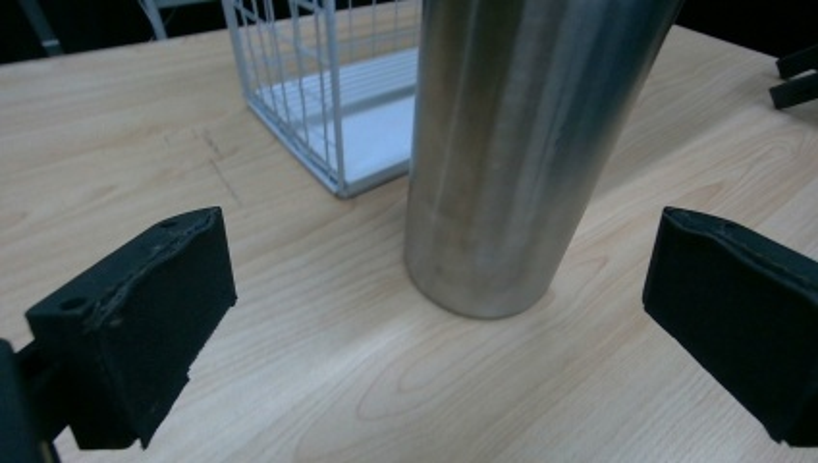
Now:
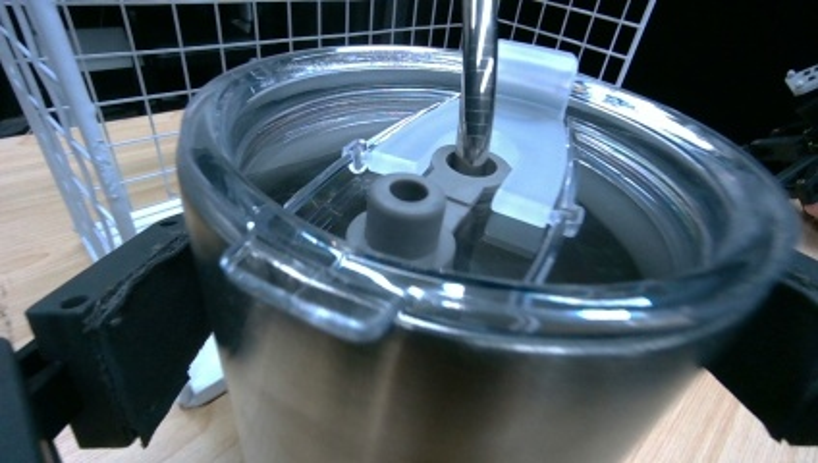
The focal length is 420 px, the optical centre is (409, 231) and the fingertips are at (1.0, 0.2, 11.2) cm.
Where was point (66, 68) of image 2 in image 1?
out of view
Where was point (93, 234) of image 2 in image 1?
[259, 97]
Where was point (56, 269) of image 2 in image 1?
[235, 121]
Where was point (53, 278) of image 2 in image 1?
[233, 126]
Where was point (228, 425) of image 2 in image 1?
[366, 210]
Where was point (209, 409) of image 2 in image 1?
[354, 201]
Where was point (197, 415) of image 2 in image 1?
[346, 203]
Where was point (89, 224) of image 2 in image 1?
[256, 89]
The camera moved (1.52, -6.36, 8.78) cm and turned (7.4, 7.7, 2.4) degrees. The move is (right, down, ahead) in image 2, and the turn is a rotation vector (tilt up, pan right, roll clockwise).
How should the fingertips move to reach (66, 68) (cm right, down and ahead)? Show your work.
In image 1: out of view, so can't triangulate
Estimated depth ≈ 10.3 cm
Right of the camera = (x - centre x) · depth / focal length = (66 - 409) · 10.3 / 420 = -8.4 cm
Down from the camera = (y - centre y) · depth / focal length = (68 - 231) · 10.3 / 420 = -4.0 cm
From the fingertips = (right, down, depth) - fingertips = (-8.4, -4.0, 10.3) - (1.0, 0.2, 11.2) = (-9.4, -4.2, -0.9) cm
Between the fingers? no
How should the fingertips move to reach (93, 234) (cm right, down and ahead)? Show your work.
In image 1: (259, 97)
Lens distortion: small
With the camera's turn undone = (259, 97) rotated by (-7.4, -7.7, -2.4) degrees = (193, 156)
Parallax in x = 193 - 93 = 100 px
Pixels from centre = 193 - 409 = -216 px
Depth = (focal length · move right - pixels from centre · move ahead) / parallax = (420 · 1.52 - (-216) · 8.78) / 100 = (638.4 - (-1896.48)) / 100 = 2534.88 / 100 = 25.3 cm
Right of the camera ≈ -19.2 cm
Down from the camera ≈ 0.1 cm
From the fingertips = (right, down, depth) - fingertips = (-19.2, 0.1, 25.3) - (1.0, 0.2, 11.2) = (-20.2, -0.1, 14.1) cm
Between the fingers? no
